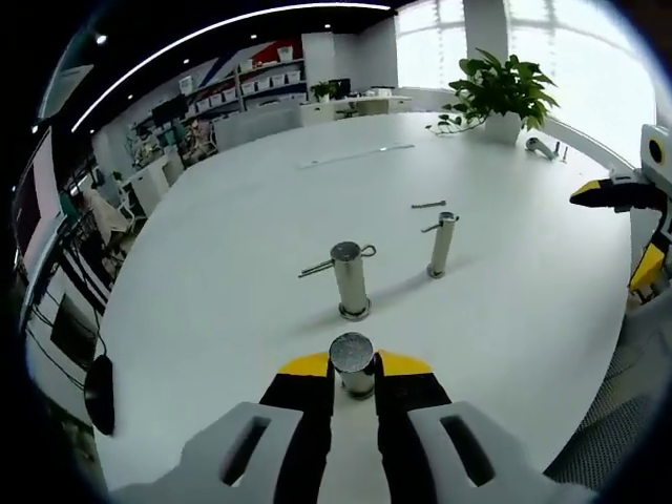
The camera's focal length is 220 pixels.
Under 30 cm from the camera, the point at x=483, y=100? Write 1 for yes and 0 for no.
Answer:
0
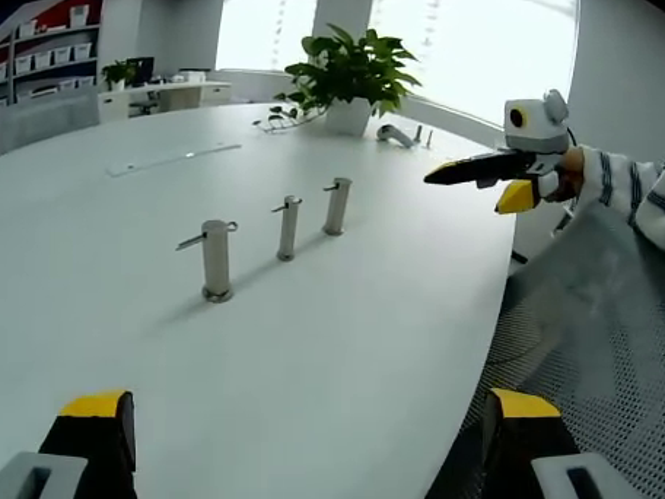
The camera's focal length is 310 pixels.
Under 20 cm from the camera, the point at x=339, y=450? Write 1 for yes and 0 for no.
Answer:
1
